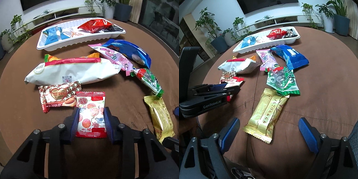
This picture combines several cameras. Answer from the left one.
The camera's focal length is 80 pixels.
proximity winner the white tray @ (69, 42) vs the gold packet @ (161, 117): The gold packet
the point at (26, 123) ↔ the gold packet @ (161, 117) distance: 26 cm
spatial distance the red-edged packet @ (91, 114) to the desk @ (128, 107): 7 cm
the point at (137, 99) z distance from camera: 15 cm
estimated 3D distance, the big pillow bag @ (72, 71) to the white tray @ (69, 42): 14 cm
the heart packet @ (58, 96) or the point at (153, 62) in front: The heart packet @ (58, 96)
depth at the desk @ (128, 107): 14 cm
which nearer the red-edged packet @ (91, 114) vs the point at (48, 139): The point at (48, 139)
